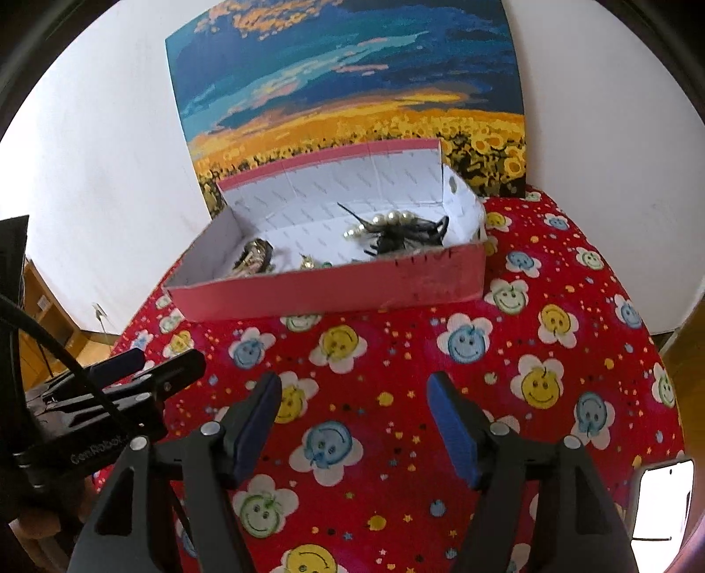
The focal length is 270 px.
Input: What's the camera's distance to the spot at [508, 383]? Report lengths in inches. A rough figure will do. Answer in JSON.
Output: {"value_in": 6}
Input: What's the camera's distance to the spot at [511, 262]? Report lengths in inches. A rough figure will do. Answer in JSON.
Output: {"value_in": 8}
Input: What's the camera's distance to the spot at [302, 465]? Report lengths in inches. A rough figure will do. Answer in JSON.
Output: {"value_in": 5}
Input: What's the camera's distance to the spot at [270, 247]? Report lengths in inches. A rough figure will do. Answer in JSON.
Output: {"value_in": 11}
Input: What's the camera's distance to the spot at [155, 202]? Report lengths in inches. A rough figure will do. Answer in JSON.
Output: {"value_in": 18}
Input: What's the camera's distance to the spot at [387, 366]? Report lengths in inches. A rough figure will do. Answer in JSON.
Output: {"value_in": 7}
